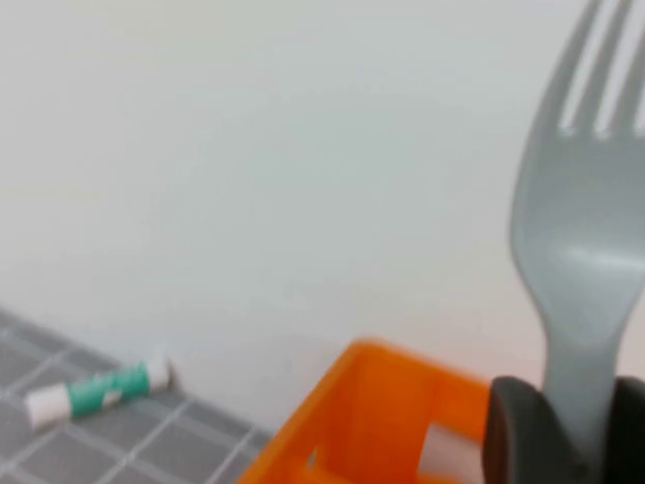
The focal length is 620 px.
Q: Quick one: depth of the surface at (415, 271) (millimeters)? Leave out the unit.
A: 309
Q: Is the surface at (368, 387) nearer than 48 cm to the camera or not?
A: yes
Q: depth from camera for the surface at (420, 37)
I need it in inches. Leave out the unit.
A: 10.5
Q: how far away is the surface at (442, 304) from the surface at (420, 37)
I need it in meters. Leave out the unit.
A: 0.126
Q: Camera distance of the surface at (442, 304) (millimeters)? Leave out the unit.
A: 308
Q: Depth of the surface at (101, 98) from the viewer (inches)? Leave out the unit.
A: 14.6
